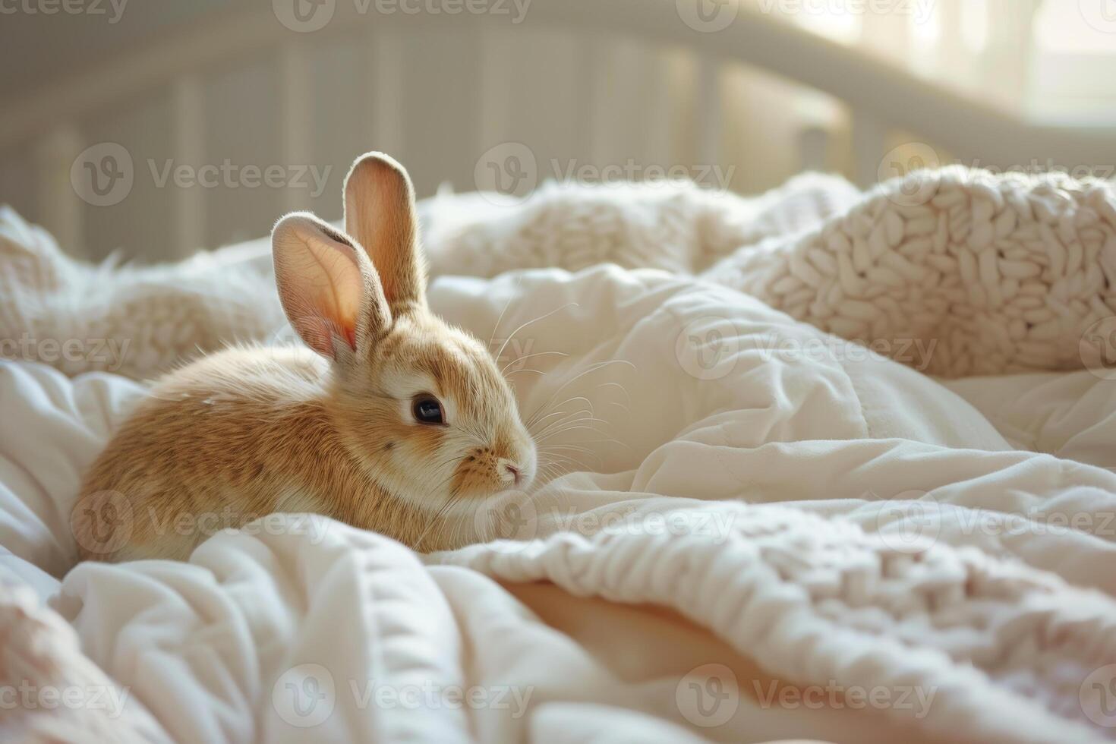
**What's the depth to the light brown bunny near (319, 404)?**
approx. 48.5 cm

